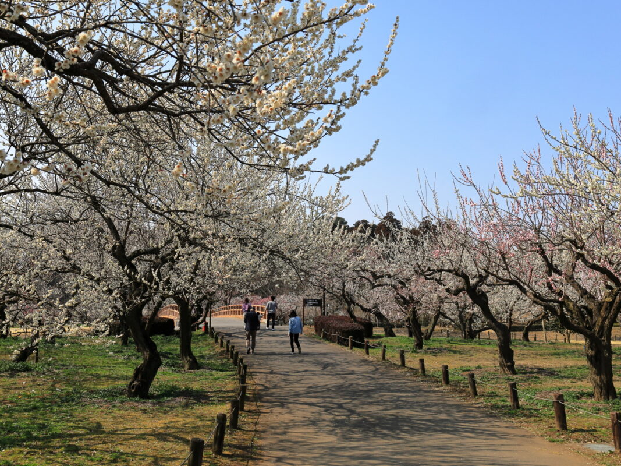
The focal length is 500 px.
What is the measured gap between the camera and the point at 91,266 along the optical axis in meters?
12.1

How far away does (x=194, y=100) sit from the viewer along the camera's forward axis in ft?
20.7

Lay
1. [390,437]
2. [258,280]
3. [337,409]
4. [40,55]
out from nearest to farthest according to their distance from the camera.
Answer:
[40,55]
[390,437]
[337,409]
[258,280]

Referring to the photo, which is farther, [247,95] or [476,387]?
[476,387]

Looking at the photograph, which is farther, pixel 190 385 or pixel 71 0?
pixel 190 385

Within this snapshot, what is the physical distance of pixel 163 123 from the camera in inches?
292

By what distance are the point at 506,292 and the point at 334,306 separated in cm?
1644

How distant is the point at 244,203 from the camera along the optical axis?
28.1 feet

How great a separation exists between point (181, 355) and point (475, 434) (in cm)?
1054

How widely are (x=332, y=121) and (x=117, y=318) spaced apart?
363 inches

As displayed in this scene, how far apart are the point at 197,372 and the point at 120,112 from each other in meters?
10.8

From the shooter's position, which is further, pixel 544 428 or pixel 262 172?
pixel 262 172

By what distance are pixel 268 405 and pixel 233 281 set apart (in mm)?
6417

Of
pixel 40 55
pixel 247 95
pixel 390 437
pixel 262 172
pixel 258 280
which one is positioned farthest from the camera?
pixel 258 280

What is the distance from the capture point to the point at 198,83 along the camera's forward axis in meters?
4.83

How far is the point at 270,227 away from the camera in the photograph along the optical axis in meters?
14.0

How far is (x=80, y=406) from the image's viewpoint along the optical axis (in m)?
10.3

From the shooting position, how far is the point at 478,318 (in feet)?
112

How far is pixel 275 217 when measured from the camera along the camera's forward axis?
13237 mm

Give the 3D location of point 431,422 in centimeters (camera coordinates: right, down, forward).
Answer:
(229, 358, 948)

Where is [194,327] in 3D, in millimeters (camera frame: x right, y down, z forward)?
(-6439, 5225, 27416)

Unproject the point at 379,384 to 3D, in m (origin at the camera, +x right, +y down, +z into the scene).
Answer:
(1.82, 4.00, 13.23)

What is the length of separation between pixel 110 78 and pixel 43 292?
21343 millimetres
